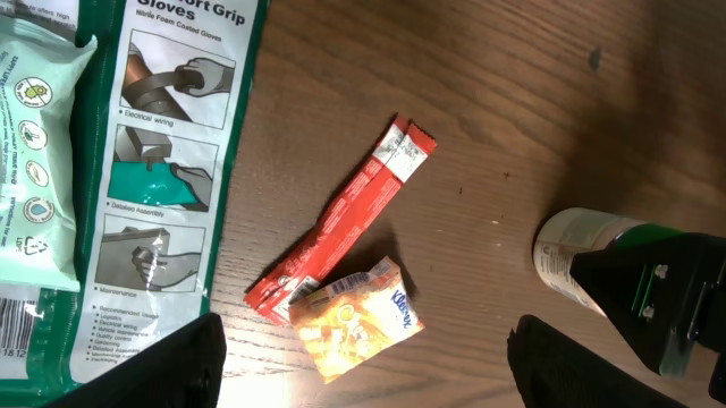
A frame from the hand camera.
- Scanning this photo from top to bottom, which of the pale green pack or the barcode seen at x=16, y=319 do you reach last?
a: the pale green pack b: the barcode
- b
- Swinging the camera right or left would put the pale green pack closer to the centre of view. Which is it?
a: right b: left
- b
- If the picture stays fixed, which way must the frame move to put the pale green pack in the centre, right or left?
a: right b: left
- b
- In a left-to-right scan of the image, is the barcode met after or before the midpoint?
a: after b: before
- b
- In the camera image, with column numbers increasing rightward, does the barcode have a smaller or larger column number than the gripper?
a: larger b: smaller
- b
